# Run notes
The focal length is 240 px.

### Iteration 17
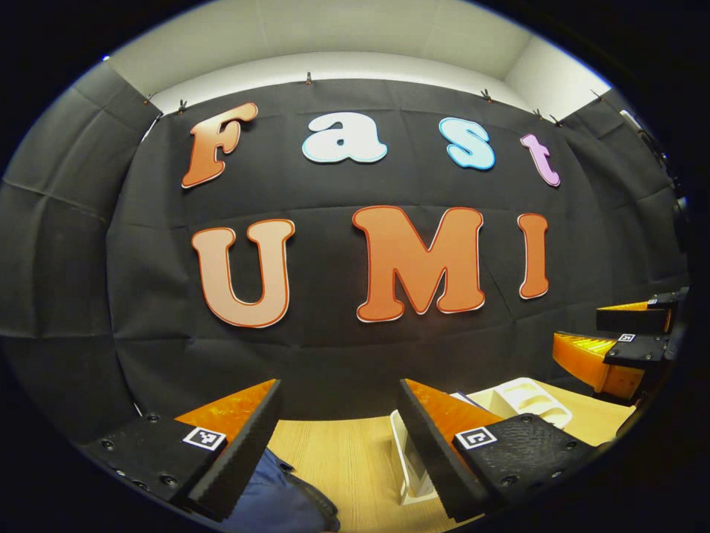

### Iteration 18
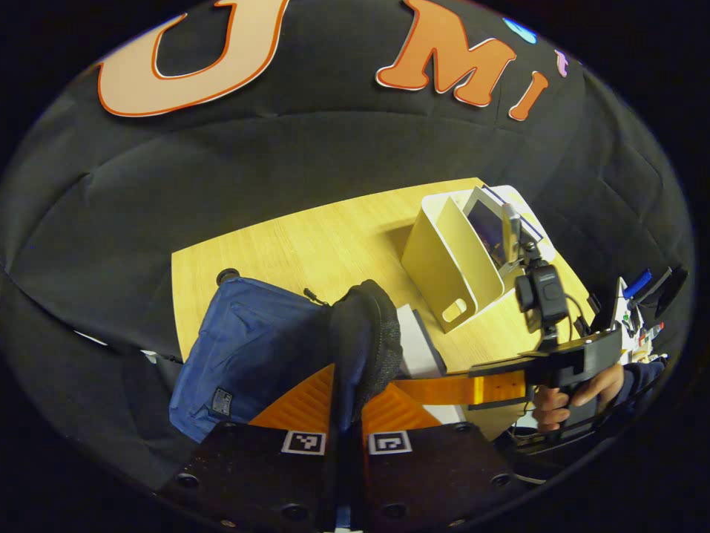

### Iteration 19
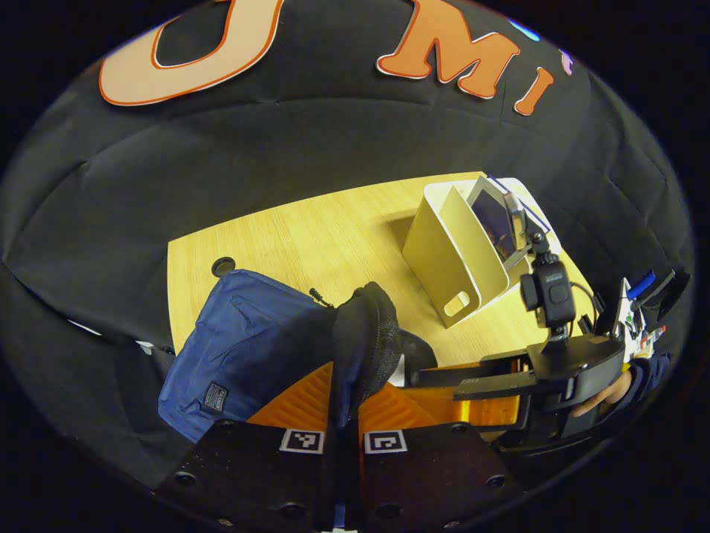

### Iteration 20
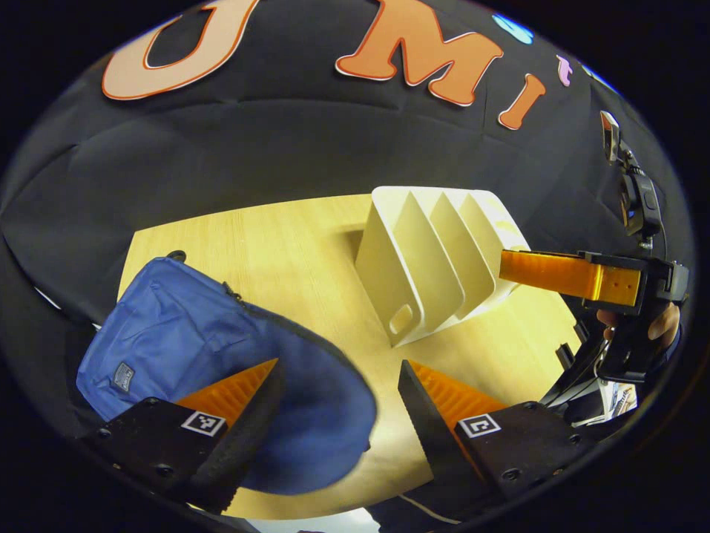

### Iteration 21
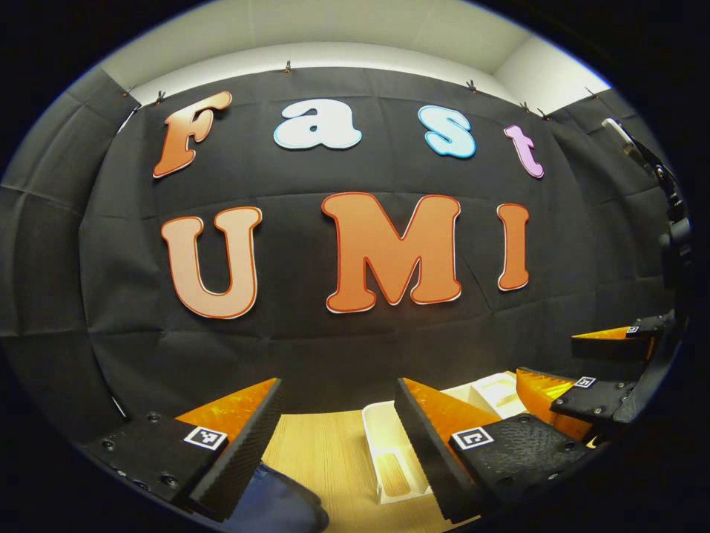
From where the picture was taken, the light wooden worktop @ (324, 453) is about 16 inches away.
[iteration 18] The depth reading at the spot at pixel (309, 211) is 24 inches.
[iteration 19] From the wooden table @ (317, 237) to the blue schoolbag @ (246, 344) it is 13 inches.
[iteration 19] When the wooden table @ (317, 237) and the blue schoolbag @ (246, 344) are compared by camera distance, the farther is the wooden table.
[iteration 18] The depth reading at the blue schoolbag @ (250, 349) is 12 inches.
